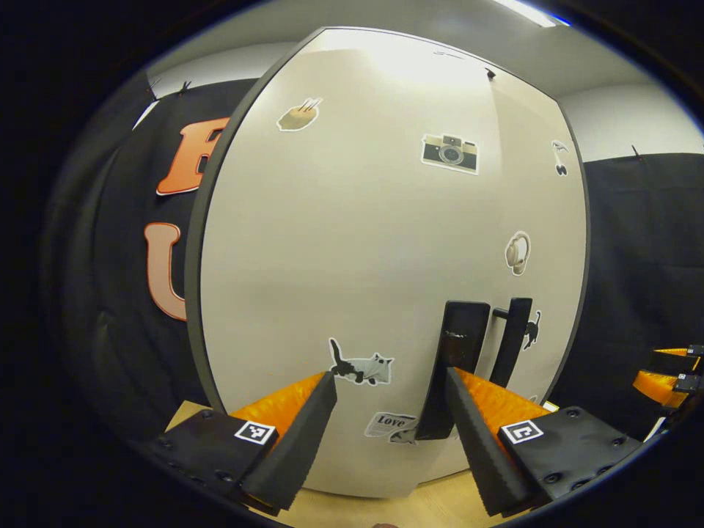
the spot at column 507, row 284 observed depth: 19.3 centimeters
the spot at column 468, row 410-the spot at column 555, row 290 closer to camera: the spot at column 468, row 410
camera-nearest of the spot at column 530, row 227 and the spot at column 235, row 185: the spot at column 235, row 185
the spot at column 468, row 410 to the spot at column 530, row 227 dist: 22.1 centimeters
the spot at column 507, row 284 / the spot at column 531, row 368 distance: 16.4 centimeters
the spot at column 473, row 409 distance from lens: 8.3 centimeters
